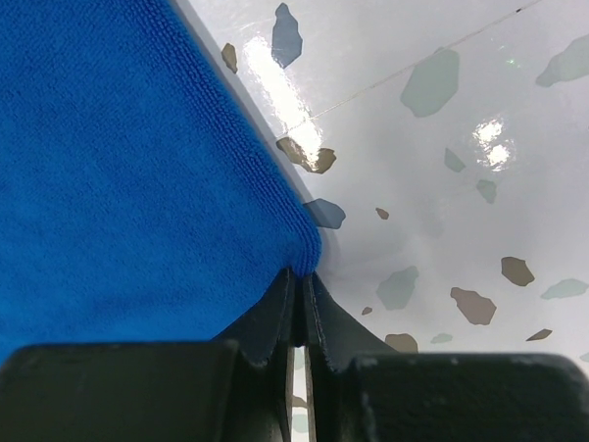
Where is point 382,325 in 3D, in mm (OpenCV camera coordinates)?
(36, 43, 155)

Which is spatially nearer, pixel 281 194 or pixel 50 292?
pixel 281 194

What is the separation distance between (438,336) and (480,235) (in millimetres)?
49

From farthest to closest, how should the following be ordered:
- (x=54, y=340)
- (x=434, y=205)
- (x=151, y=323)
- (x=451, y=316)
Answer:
(x=54, y=340), (x=151, y=323), (x=451, y=316), (x=434, y=205)

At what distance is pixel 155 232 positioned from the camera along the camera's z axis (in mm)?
152

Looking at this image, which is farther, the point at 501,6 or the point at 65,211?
the point at 65,211

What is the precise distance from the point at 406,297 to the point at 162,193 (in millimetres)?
99

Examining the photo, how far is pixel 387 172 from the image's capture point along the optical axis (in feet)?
0.40

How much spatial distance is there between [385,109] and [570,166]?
5.5cm

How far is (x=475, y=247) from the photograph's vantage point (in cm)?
12.7

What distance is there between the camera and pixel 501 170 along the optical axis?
0.11 metres

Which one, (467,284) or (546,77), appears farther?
(467,284)

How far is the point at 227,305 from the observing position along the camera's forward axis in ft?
0.54

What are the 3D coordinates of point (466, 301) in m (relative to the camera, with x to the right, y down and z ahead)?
(0.063, 0.029, 0.139)

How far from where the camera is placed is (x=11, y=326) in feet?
0.69

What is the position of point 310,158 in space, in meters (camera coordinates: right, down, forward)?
(0.005, -0.020, 0.125)

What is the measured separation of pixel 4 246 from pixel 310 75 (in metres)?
0.16

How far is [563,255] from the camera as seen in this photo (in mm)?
121

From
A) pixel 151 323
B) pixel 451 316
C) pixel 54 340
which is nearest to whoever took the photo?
pixel 451 316

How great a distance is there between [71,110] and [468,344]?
0.17 m

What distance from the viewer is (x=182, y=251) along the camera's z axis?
15.4 cm

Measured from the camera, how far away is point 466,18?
0.10 meters

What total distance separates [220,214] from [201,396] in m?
0.11
